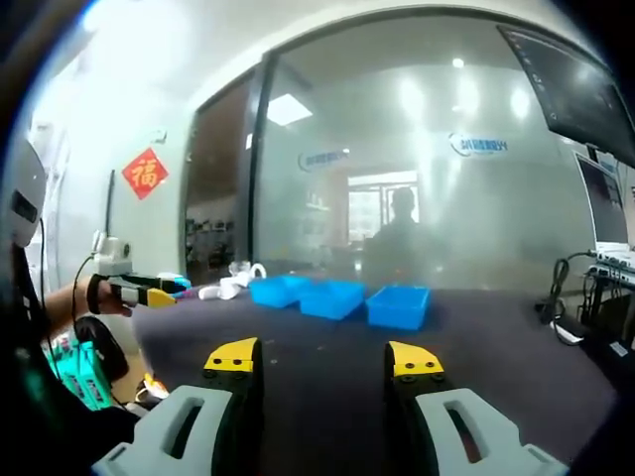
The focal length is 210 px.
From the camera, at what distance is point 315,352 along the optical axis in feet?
0.992

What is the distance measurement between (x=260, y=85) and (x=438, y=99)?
1.007 meters

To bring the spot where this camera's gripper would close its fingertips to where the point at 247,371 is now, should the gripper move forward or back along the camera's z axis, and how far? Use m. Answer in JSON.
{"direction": "back", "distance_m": 0.058}

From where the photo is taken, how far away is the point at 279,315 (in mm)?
463

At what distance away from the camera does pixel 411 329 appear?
36.5cm

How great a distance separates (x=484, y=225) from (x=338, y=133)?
675 mm

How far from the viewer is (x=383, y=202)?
73.8cm

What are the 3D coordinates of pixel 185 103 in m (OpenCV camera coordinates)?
(-1.324, -1.309, 1.271)

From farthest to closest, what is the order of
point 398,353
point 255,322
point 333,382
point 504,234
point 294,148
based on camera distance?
1. point 294,148
2. point 504,234
3. point 255,322
4. point 333,382
5. point 398,353

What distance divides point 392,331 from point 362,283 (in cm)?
42.2

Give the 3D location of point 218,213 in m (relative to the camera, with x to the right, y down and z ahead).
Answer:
(-0.736, -0.210, 1.272)

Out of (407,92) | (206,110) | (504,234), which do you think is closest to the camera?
(504,234)

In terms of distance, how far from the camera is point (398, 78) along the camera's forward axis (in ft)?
2.160

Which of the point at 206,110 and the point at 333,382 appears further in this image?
the point at 206,110

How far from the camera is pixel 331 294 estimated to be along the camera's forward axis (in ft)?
1.972

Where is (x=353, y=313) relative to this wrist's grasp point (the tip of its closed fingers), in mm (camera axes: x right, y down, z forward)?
(50, 109, 353)

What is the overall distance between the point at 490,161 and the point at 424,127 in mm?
280

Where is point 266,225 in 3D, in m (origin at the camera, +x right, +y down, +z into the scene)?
(-0.302, -0.094, 0.998)

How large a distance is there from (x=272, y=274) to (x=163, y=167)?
137.0cm

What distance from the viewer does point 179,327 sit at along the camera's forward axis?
32.9 centimetres

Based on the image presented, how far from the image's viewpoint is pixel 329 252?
2.778ft

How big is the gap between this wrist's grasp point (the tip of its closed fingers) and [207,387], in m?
0.092

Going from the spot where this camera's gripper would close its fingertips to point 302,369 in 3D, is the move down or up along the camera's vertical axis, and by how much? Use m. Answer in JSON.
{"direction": "down", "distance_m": 0.116}

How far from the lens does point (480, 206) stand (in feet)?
1.888

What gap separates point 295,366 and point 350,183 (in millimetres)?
683

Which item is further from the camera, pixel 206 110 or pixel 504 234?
pixel 206 110

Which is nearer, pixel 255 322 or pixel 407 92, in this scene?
pixel 255 322
